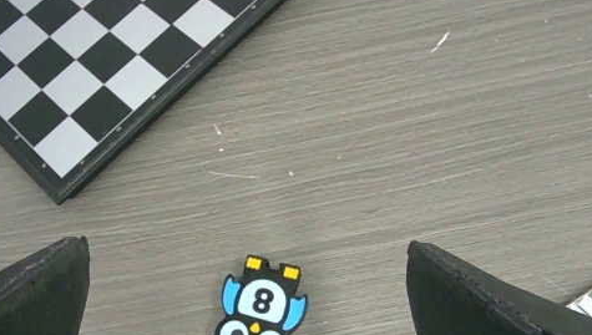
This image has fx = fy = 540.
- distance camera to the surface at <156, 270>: 36.2 cm
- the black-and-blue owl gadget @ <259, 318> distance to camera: 32.9 cm
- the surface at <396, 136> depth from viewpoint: 39.7 cm
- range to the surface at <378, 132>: 39.9 cm
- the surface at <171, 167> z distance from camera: 39.3 cm
